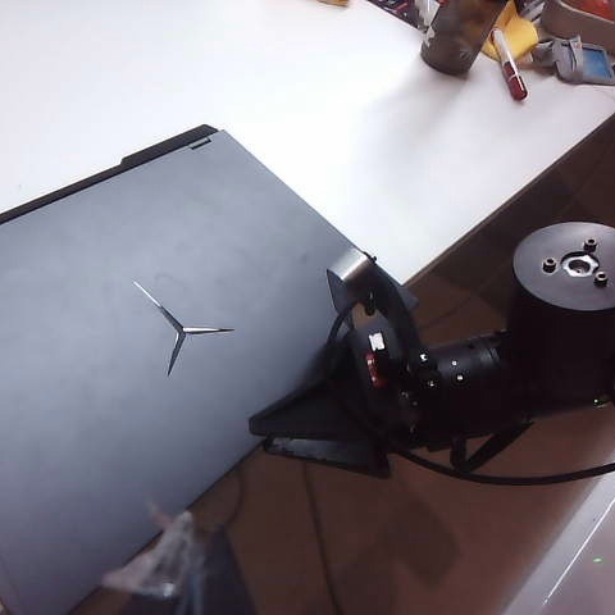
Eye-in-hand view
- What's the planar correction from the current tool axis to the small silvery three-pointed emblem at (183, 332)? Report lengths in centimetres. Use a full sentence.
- To center the small silvery three-pointed emblem at (183, 332) on the tool axis, the gripper moves 4.5 centimetres to the left and 13.6 centimetres down.
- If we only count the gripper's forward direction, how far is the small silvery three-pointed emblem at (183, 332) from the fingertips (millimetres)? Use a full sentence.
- Along where the gripper points, the separation between its tips and the small silvery three-pointed emblem at (183, 332) is 290 millimetres.
